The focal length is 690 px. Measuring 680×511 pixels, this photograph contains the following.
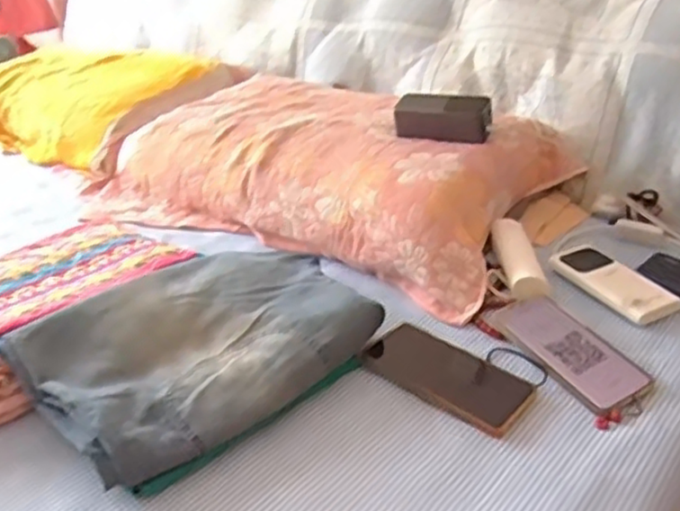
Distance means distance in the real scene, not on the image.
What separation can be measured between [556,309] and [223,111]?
626 mm

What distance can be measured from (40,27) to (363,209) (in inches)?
72.76

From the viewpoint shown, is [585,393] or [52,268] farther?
[52,268]

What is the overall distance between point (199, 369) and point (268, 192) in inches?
13.79

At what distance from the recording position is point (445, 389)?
0.673 m

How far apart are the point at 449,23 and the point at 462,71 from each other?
0.100 metres

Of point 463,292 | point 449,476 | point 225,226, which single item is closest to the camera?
point 449,476

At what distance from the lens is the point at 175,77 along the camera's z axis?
1.331m

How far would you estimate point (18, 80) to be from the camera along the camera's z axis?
1.410 meters

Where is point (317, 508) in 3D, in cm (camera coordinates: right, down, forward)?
(-1.8, 20.7, 56.4)

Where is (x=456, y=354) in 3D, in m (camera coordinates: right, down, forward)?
(0.121, 0.102, 0.713)

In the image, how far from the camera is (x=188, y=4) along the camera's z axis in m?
1.580

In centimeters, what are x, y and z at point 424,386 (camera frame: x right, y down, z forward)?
(8.3, 13.0, 68.2)

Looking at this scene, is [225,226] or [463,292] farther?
[225,226]

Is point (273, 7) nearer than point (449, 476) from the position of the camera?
No

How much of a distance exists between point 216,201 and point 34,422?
1.469ft

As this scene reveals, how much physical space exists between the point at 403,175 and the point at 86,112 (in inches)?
27.07

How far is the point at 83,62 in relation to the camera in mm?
1384

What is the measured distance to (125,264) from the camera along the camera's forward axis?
2.669 ft

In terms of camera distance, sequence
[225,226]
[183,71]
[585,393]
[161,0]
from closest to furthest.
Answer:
[585,393]
[225,226]
[183,71]
[161,0]

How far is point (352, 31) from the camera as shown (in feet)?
4.148

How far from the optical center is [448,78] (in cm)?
114.3

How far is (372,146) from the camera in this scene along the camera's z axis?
96.0 centimetres
